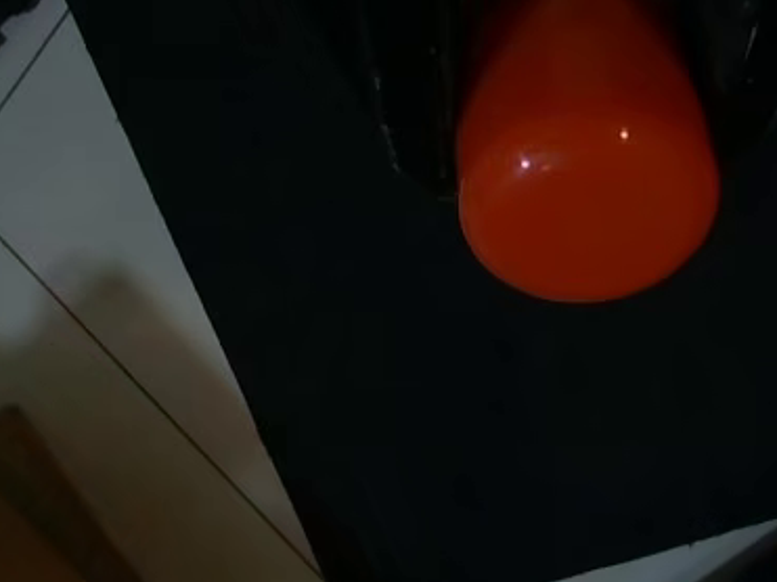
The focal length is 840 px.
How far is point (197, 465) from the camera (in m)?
0.81
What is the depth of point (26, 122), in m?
0.77
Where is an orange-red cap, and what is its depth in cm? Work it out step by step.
Location: (583, 143)
Edges: (463, 112), (702, 112)
Size in the image = 702 - 463 = 239 px
Actual size: about 2.2 cm
Distance from the camera = focal length * actual size / size in the image = 840 * 2.2 / 239 = 7.7 cm
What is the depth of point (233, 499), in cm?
80.7
